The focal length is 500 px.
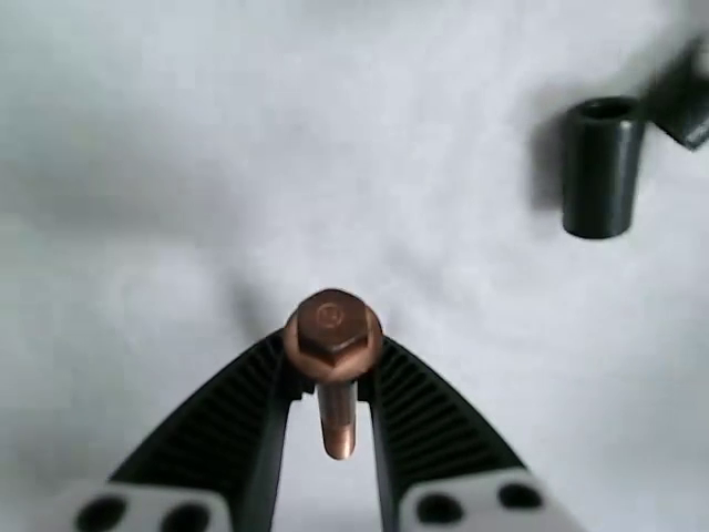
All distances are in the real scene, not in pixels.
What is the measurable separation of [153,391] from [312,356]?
105 mm

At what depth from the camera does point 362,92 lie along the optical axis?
125 millimetres

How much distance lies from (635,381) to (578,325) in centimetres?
4.2

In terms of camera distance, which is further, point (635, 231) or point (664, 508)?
point (664, 508)

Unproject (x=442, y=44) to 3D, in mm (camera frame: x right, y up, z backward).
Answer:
(21, 52, -119)

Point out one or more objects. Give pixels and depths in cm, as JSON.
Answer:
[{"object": "copper-coloured hex-head metal bolt", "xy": [331, 333], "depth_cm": 10.9}]

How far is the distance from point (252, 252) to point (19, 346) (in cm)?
9.1

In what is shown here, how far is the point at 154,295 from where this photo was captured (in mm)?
161

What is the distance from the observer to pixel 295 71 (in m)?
0.12

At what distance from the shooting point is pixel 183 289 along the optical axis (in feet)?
0.53

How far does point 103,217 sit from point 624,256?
159 mm

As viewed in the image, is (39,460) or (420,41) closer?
(420,41)

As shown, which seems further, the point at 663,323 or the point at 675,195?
the point at 663,323

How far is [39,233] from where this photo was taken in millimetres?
145

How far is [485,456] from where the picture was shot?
8.6 cm

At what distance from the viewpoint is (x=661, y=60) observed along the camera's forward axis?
0.12 m

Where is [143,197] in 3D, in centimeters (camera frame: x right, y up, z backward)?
(-5.9, 1.9, -14.0)

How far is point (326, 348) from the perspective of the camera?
10.7cm
